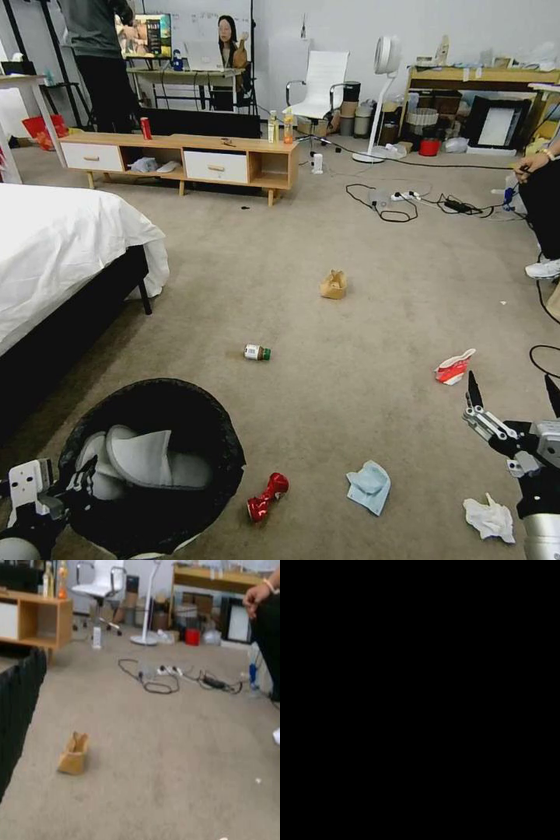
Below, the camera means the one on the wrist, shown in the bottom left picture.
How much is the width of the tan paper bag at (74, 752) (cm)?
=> 8.5 cm, roughly.
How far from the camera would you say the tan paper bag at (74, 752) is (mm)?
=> It's roughly 1056 mm from the lens.
